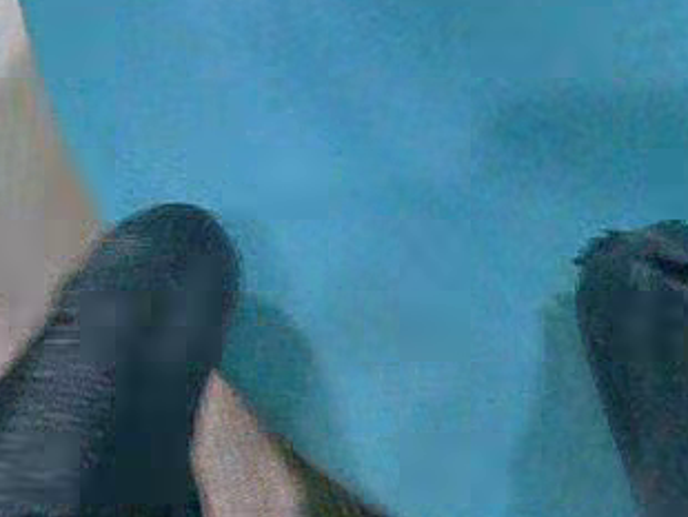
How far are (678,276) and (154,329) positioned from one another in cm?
4.8

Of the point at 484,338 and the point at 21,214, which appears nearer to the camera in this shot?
the point at 484,338

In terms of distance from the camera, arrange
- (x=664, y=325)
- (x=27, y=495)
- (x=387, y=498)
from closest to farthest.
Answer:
(x=27, y=495), (x=664, y=325), (x=387, y=498)

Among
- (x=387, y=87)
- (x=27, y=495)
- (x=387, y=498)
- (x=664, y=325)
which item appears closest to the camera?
(x=27, y=495)

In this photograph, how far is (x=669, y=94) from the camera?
115 millimetres

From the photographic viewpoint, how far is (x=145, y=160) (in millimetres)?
131

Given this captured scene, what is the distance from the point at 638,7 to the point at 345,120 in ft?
0.140

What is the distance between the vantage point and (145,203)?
0.127 meters

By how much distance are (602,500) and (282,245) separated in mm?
50

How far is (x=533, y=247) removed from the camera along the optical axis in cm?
11.6

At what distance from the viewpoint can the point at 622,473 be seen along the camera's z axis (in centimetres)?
10.0

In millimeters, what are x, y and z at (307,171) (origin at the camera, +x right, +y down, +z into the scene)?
(-5, -12, 126)

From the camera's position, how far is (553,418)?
4.11 inches

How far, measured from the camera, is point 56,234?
6.14 inches

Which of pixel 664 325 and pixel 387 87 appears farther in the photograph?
pixel 387 87

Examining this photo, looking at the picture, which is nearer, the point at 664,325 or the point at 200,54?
the point at 664,325

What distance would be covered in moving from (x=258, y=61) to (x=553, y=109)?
0.146 ft

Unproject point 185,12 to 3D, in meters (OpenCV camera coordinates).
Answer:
(-0.025, -0.039, 0.139)

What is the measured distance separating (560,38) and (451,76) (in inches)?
0.62

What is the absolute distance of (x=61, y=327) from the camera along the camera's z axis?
76 mm

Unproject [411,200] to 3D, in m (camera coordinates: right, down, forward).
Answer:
(0.009, -0.008, 0.122)

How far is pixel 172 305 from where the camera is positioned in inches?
3.28
